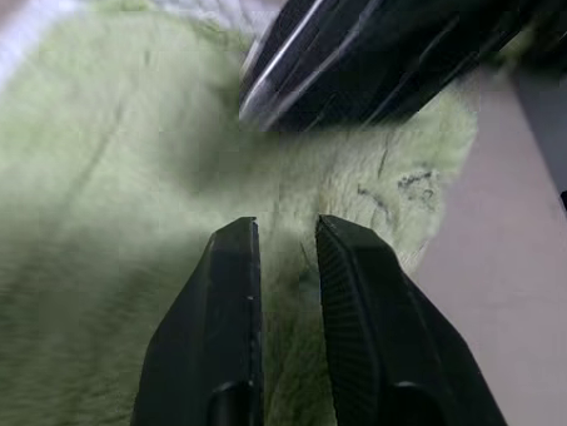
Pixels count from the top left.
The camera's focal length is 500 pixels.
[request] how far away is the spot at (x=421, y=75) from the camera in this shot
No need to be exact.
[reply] 11 cm
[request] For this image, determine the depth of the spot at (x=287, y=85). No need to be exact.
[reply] 9 cm
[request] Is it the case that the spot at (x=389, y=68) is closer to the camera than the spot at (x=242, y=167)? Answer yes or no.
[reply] yes
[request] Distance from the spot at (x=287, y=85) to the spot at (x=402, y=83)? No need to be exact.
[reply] 3 cm
